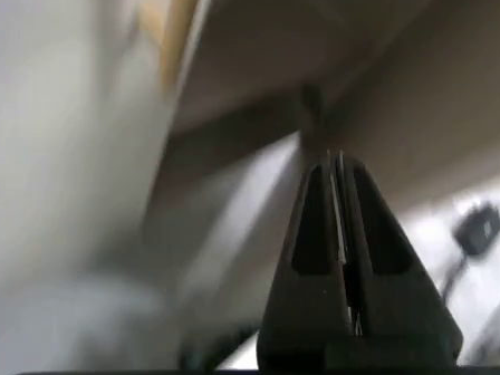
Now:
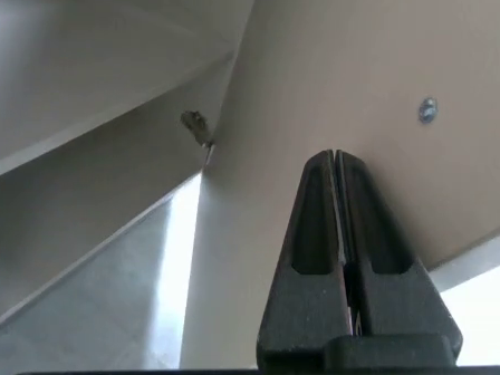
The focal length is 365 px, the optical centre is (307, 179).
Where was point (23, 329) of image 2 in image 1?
[145, 230]
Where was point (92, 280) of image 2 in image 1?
[198, 206]
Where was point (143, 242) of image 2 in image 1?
[240, 186]
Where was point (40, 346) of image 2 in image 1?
[155, 247]
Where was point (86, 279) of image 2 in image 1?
[194, 204]
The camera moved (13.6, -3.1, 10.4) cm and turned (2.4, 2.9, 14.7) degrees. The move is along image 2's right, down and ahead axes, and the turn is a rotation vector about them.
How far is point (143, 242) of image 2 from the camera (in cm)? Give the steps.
Same point in image 1: (240, 186)
Lens distortion: small
Without the rotation = (240, 186) rotated by (-2.4, -2.9, -14.7) degrees = (227, 221)
Disparity in x = 227 - 143 = 84 px
Pixels from centre = 227 - 307 = -80 px
Depth = (focal length * move right - pixels from centre * move ahead) / disparity = (365 * 13.6 - (-80) * 10.4) / 84 = (4964 - (-832)) / 84 = 5796 / 84 = 69.0 cm
